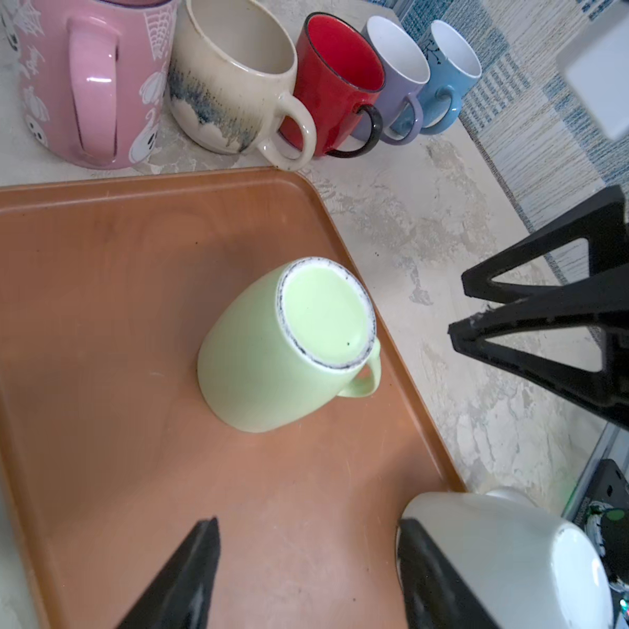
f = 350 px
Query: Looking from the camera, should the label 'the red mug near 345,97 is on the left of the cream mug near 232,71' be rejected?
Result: yes
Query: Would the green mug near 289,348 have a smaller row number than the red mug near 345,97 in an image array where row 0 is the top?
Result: no
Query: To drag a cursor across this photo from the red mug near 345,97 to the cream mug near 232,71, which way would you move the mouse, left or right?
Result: left
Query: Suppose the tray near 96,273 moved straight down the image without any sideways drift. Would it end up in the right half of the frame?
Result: no
